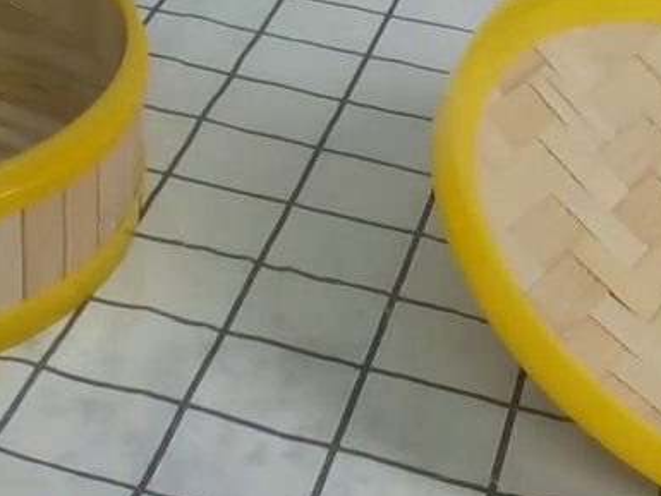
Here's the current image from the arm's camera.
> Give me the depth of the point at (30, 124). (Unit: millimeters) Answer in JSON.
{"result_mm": 533}
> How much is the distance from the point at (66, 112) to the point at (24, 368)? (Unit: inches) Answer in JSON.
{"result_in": 4.1}
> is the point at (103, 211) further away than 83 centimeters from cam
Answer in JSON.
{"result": false}
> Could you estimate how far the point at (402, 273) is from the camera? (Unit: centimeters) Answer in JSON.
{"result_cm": 53.9}
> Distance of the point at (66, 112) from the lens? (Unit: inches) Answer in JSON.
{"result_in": 21.2}
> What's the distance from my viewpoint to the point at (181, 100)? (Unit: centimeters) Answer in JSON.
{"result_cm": 61.6}
